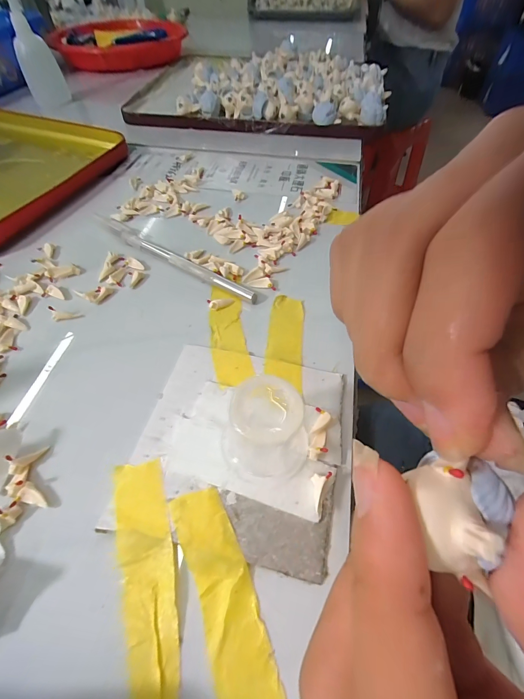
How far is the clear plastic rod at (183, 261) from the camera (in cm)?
22.0
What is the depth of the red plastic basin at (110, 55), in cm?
52.9
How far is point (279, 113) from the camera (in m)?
0.38
